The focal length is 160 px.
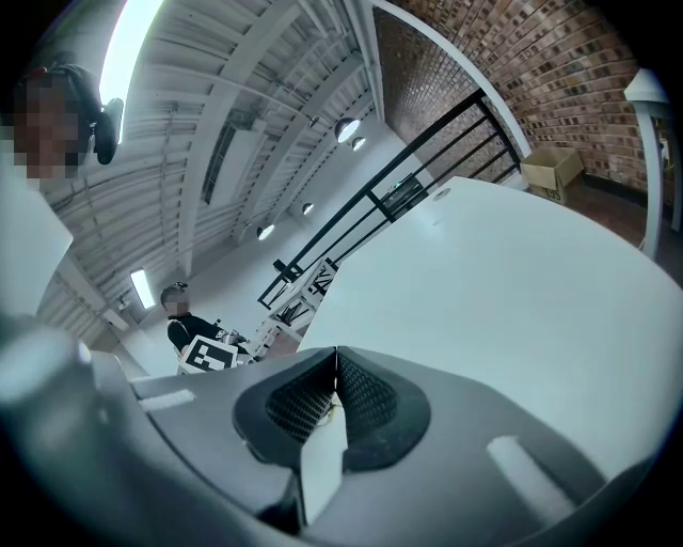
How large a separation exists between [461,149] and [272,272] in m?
5.282

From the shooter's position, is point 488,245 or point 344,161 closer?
point 488,245

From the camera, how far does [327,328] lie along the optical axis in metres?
0.395

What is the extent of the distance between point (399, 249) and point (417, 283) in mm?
170

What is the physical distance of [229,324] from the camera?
3.412m

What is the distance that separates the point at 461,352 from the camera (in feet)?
0.415

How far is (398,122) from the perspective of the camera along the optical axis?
317.6cm

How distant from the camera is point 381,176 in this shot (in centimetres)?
131.0

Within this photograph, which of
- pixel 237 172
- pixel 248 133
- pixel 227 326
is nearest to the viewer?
pixel 248 133

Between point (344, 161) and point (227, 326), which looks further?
point (344, 161)

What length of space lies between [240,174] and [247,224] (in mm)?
1939

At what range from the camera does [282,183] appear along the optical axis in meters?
4.353

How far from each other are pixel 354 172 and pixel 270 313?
5.094 meters

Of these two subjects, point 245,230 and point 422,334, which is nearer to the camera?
point 422,334

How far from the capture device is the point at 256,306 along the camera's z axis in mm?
4047

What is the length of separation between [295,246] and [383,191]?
11.720 feet

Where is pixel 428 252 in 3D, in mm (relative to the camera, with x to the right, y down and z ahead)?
(172, -32, 295)

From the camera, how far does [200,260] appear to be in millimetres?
3381

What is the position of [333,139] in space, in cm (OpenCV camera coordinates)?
(-20.2, -352.9, 370.7)

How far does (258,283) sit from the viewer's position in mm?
4314

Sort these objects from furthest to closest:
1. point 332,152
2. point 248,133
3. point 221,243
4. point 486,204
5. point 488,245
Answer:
1. point 332,152
2. point 221,243
3. point 248,133
4. point 486,204
5. point 488,245

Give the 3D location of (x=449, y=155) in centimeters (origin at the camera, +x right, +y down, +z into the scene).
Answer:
(204.5, -213.6, 232.3)

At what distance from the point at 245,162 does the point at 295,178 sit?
9.103 ft
